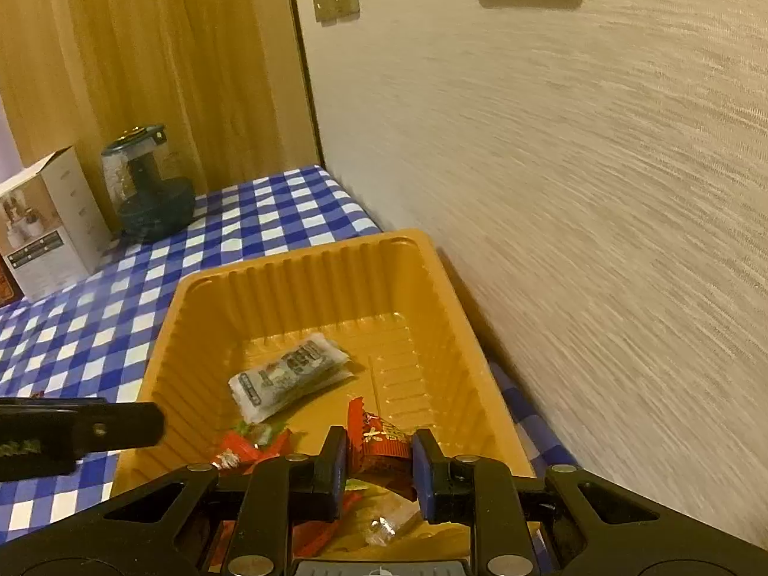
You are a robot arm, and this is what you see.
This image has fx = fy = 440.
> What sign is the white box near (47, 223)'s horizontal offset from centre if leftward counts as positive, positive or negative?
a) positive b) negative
a)
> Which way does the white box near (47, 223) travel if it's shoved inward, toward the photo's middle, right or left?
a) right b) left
a)
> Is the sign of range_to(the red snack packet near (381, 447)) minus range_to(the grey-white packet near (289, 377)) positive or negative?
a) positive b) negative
b)
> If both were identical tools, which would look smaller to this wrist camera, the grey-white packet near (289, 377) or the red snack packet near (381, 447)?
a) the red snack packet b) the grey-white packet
b)
